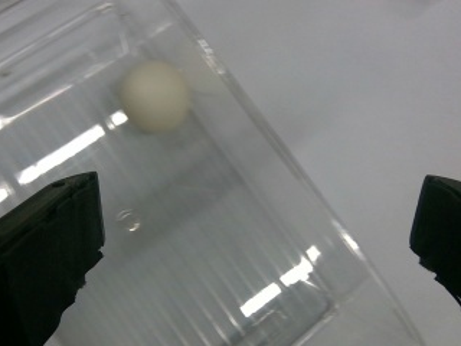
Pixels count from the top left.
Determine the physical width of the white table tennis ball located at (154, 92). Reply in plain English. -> Looks like 1.7 in.
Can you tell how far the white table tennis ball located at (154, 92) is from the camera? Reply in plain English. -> Depth: 8.0 in.
